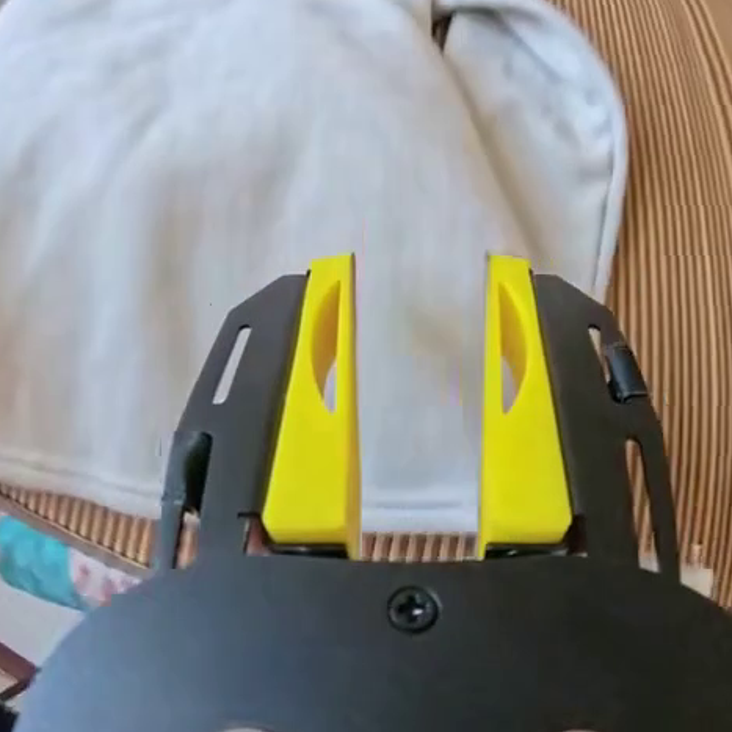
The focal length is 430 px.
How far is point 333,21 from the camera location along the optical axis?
0.960 ft

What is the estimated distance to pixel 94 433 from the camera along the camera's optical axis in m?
0.27

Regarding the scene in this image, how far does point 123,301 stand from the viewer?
11.06 inches

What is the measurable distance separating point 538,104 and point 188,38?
1.034ft

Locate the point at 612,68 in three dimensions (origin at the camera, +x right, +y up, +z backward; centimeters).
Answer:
(24.1, 28.2, -31.5)

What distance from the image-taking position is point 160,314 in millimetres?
278

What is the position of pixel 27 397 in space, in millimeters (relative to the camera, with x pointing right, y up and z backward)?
(-245, -35, -269)

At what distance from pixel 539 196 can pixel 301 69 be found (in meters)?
0.21

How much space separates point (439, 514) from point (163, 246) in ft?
0.81

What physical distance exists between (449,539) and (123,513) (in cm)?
20.8

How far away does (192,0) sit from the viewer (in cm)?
30.8

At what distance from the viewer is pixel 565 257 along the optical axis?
275 mm

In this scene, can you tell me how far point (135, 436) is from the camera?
267 millimetres

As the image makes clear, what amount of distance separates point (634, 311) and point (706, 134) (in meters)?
0.23

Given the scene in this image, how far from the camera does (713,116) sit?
308 millimetres

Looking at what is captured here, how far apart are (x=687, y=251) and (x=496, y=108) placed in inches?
7.82

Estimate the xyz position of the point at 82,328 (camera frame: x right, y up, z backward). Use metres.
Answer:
(-0.204, 0.018, -0.279)

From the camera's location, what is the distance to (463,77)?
0.29 metres
